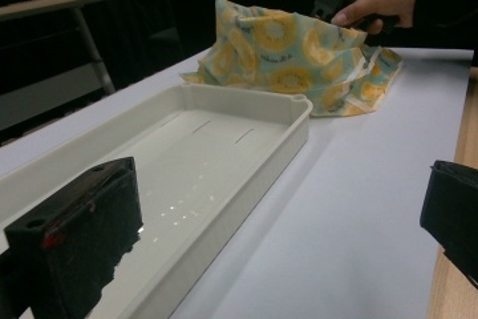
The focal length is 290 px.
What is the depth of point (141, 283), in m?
0.194
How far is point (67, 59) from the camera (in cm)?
145.4
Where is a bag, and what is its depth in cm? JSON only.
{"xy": [284, 53], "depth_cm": 31.2}
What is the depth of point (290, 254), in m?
0.199
